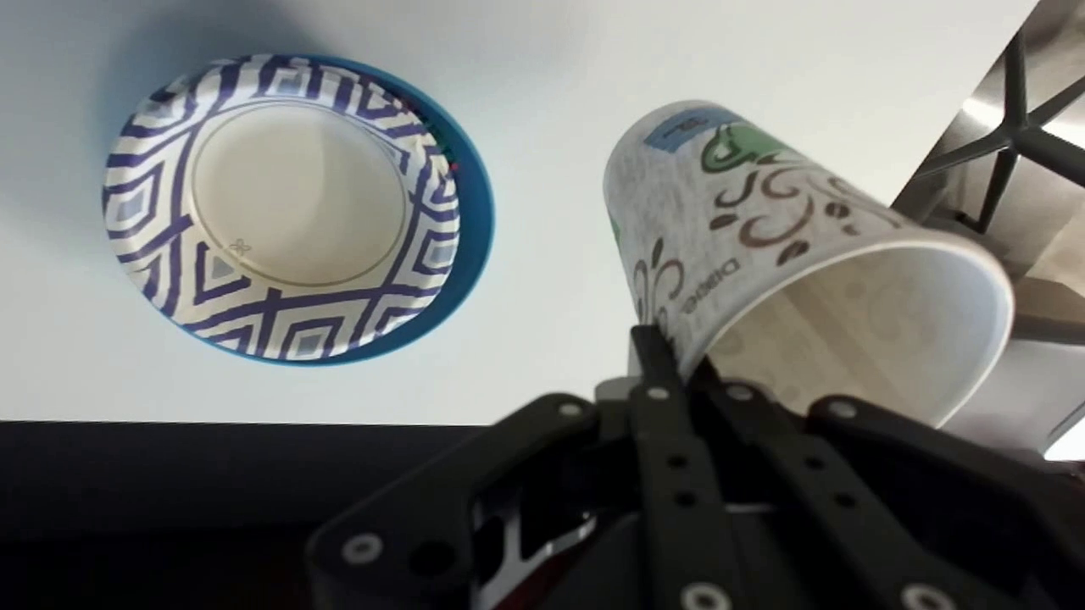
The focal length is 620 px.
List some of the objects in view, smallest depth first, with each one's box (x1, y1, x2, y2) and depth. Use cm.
1. patterned paper bowl: [103, 55, 493, 364], 31.3 cm
2. blue bowl: [273, 55, 494, 366], 31.6 cm

